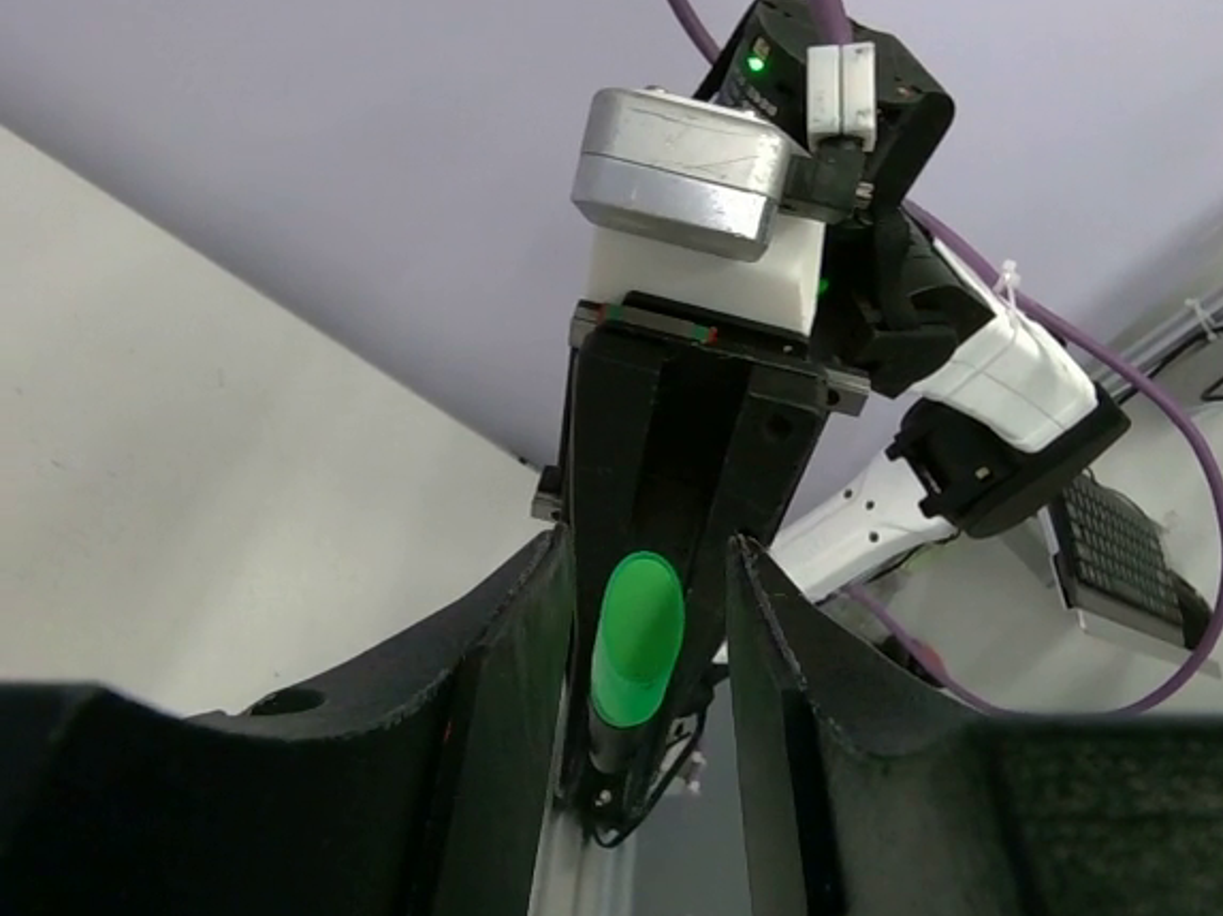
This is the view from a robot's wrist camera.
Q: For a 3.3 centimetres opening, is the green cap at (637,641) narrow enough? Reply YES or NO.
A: YES
